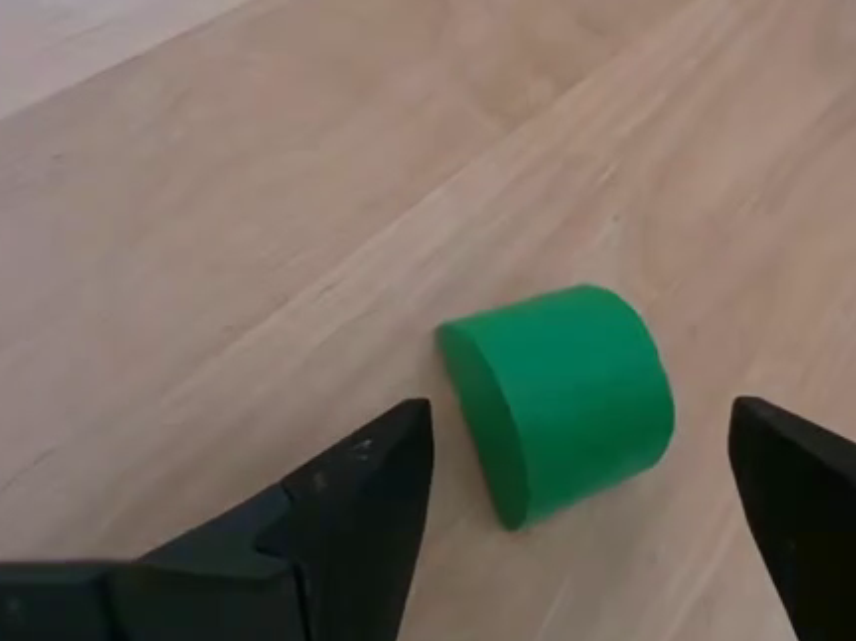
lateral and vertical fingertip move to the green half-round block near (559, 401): left: 0.3 centimeters; up: 1.0 centimeters
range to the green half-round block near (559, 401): 10.0 centimeters
